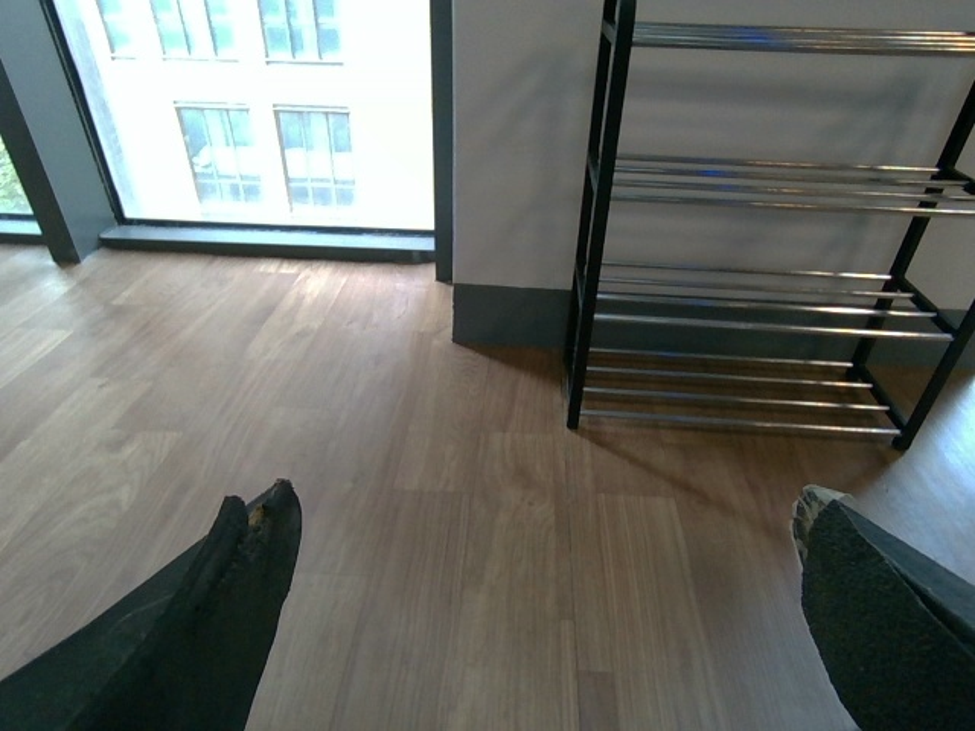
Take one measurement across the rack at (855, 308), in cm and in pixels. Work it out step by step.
True size ≈ 52.2 cm
Edges: (581, 212), (919, 244)
Size in the image = √((919 - 581)² + (244 - 212)²) = 340 px
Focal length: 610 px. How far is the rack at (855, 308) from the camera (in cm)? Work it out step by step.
Depth = focal length · true size / size in the image = 610 · 52.2 / 340 = 93.7 cm
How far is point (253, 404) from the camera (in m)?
0.932
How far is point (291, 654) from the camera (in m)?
0.596
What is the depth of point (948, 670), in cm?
6.9
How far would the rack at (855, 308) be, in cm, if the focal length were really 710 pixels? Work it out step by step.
Depth = focal length · true size / size in the image = 710 · 52.2 / 340 = 109.0 cm
